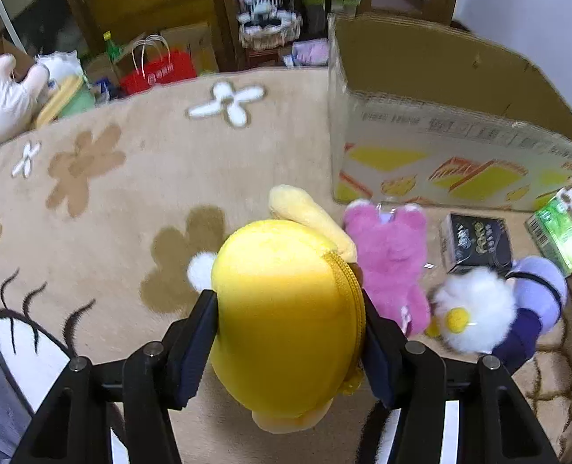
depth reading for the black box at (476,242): 18.0 cm
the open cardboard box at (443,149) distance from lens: 15.5 cm
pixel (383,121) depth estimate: 14.2 cm
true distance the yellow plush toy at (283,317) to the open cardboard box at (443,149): 14.8 cm
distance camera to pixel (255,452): 15.0 cm
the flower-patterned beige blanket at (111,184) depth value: 26.4 cm
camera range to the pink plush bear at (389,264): 15.9 cm
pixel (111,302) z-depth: 20.4 cm
